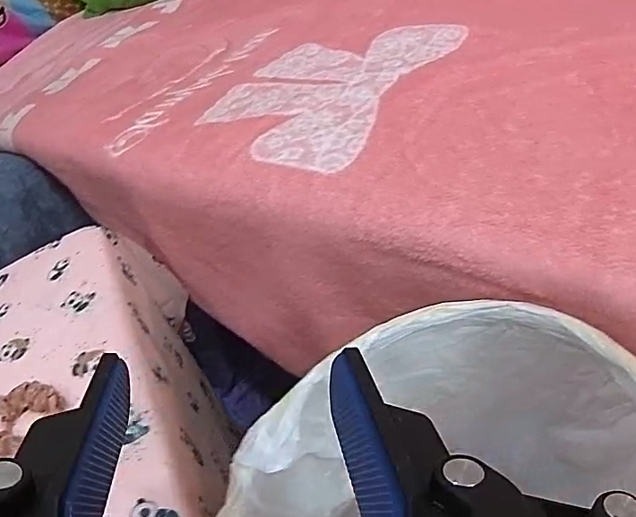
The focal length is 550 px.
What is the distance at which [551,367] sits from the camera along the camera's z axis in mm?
324

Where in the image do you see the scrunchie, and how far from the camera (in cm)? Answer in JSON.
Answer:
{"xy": [25, 401], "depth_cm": 37.7}

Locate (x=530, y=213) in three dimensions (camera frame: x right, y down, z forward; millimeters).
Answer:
(138, -27, 341)

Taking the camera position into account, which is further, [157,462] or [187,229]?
[187,229]

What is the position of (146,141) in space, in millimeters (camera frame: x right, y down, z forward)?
(-182, -126, 567)

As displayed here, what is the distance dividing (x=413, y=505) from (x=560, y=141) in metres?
0.362

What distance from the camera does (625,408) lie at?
27.6 centimetres

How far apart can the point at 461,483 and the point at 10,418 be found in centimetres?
40.2

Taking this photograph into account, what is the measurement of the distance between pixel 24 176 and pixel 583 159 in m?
0.797

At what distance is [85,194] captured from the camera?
28.41 inches

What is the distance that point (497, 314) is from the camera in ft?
1.068

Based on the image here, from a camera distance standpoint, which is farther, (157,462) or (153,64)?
(153,64)

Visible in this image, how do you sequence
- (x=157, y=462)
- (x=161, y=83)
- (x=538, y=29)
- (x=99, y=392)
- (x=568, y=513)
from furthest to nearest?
(x=161, y=83)
(x=538, y=29)
(x=157, y=462)
(x=99, y=392)
(x=568, y=513)

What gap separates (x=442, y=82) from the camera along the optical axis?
1.589 ft

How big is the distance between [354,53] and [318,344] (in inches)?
12.35

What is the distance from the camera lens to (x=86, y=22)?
3.700 feet

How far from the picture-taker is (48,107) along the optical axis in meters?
0.770

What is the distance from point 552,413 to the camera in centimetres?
34.8
